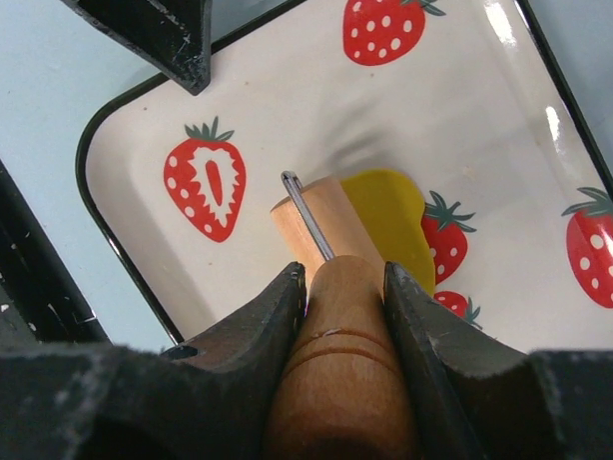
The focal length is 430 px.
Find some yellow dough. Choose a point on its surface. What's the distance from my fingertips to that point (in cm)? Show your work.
Where the fingertips would meet: pixel (343, 271), depth: about 14.9 cm
Yellow dough: pixel (386, 199), depth: about 25.2 cm
Forward = object depth - fingertip depth = 25.2 - 14.9 = 10.3 cm
Right of the fingertips: about 2.5 cm
Down from the fingertips: about -3.0 cm
Straight-line distance = sqrt(forward^2 + right^2 + down^2) = sqrt(10.3^2 + 2.5^2 + (-3.0)^2) = 11.0 cm
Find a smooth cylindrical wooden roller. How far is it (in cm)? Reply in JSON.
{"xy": [324, 197], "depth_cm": 20.7}
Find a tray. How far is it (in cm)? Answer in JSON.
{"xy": [371, 82], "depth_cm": 24.7}
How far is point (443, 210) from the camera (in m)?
0.258
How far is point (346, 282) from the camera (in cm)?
12.2
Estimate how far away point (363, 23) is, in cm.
24.2
